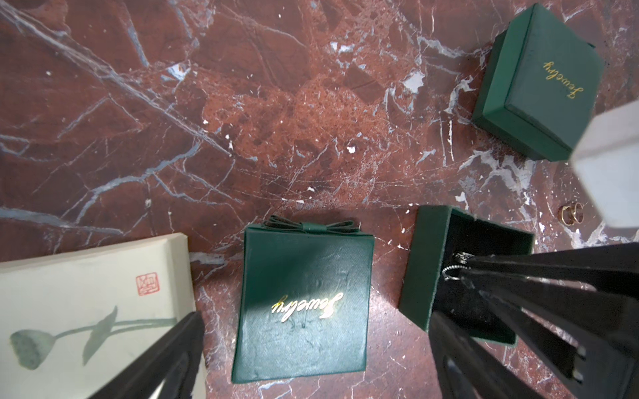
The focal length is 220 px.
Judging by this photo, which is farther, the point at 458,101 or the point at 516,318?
the point at 458,101

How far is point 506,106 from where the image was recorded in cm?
16.4

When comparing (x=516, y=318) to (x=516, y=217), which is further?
(x=516, y=217)

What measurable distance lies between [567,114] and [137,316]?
0.308m

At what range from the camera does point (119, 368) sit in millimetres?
100

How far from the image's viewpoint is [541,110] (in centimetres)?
16.8

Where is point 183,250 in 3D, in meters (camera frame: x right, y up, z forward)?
(-0.076, -0.027, 0.127)

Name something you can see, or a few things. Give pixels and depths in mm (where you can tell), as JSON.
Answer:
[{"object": "lid", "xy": [539, 79], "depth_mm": 168}, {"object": "open box", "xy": [423, 262], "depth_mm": 164}, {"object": "bow box", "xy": [301, 304], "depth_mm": 138}, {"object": "silvery ring", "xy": [448, 277]}]

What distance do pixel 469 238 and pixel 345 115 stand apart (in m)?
0.136

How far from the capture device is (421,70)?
0.186m

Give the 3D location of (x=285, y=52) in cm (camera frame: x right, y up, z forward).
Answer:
(-2.3, 9.7, 15.8)

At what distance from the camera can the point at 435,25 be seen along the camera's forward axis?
0.190 m

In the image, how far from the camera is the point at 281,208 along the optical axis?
0.156m

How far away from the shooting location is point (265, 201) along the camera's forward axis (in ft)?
0.504

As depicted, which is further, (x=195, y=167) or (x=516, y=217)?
(x=516, y=217)

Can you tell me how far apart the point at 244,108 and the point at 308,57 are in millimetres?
59

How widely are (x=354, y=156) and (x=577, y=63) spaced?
0.193m

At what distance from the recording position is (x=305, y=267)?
13.8 centimetres
